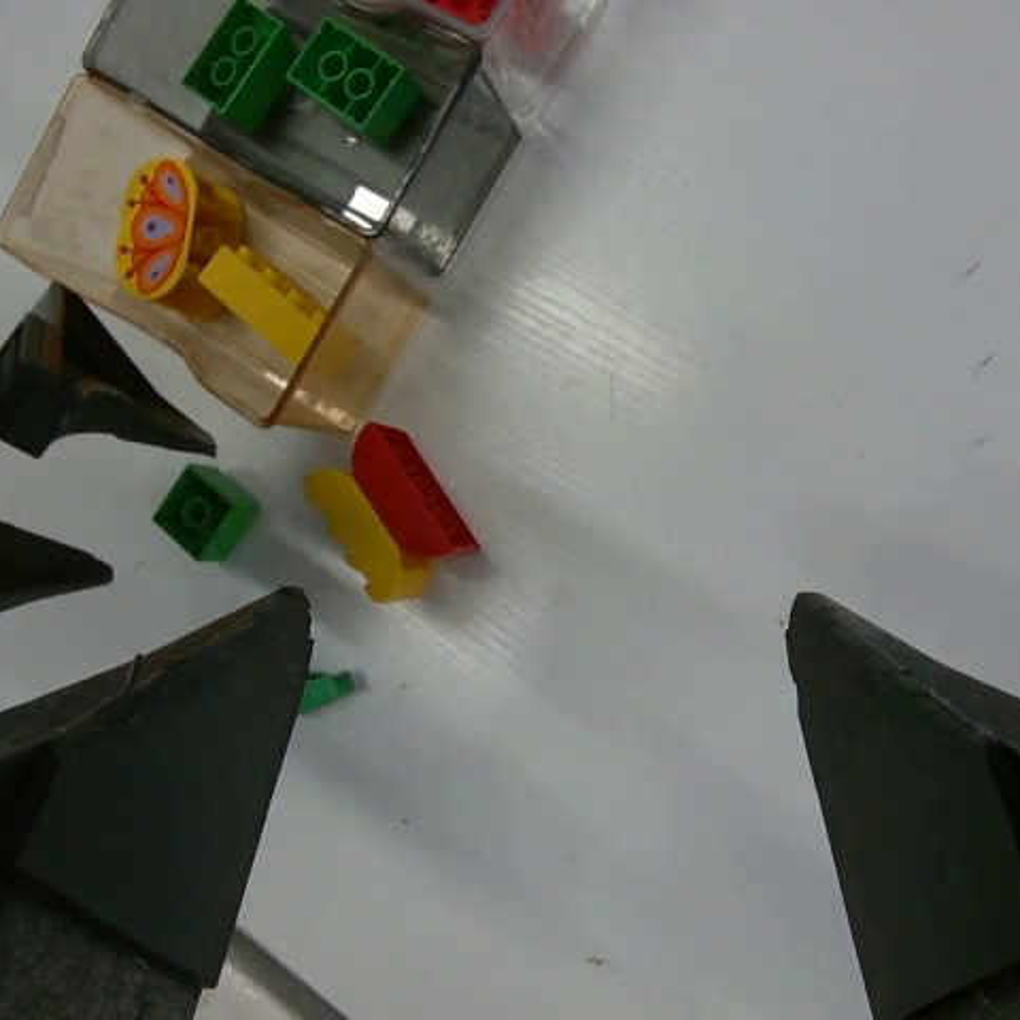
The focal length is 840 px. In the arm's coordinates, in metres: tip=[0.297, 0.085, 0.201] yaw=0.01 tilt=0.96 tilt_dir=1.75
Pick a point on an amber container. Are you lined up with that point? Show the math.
Amber container: at (200, 256)
Spot straight below the gripper: (684, 582)
Gap right in the image ≈ -0.207 m
Gap up in the image ≈ 0.143 m
Image right, in the arm's axes = (cos(yaw), sin(yaw)) = (cos(0.01), sin(0.01)) = (1.000, 0.010)
Image up, in the arm's axes = (-sin(yaw), cos(yaw)) = (-0.010, 1.000)
Move = gap right × image right + gap up × image up = -0.207 × (1.000, 0.010) + 0.143 × (-0.010, 1.000) = (-0.208, 0.141) m
Goal = tip + move = (0.297, 0.085) + (-0.208, 0.141) = (0.089, 0.226) m
Distance to move = √((-0.208)² + 0.141²) = 0.251 m
Lined up (within 0.02 m)? 0.251 ≥ 0.02, so no
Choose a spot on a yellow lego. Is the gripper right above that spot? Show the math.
Yellow lego: at (264, 298)
Spot straight below the gripper: (684, 582)
Gap right in the image ≈ -0.169 m
Gap up in the image ≈ 0.119 m
Image right, in the arm's axes = (cos(yaw), sin(yaw)) = (cos(0.01), sin(0.01)) = (1.000, 0.010)
Image up, in the arm's axes = (-sin(yaw), cos(yaw)) = (-0.010, 1.000)
Move = gap right × image right + gap up × image up = -0.169 × (1.000, 0.010) + 0.119 × (-0.010, 1.000) = (-0.170, 0.117) m
Goal = tip + move = (0.297, 0.085) + (-0.170, 0.117) = (0.127, 0.202) m
Distance to move = √((-0.170)² + 0.117²) = 0.206 m
Lined up (within 0.02 m)? 0.206 ≥ 0.02, so no
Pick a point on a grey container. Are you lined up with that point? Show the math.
Grey container: at (443, 181)
Spot straight below the gripper: (684, 582)
Gap right in the image ≈ -0.085 m
Gap up in the image ≈ 0.155 m
Image right, in the arm's axes = (cos(yaw), sin(yaw)) = (cos(0.01), sin(0.01)) = (1.000, 0.010)
Image up, in the arm's axes = (-sin(yaw), cos(yaw)) = (-0.010, 1.000)
Move = gap right × image right + gap up × image up = -0.085 × (1.000, 0.010) + 0.155 × (-0.010, 1.000) = (-0.087, 0.154) m
Goal = tip + move = (0.297, 0.085) + (-0.087, 0.154) = (0.210, 0.239) m
Distance to move = √((-0.087)² + 0.154²) = 0.177 m
Lined up (within 0.02 m)? 0.177 ≥ 0.02, so no
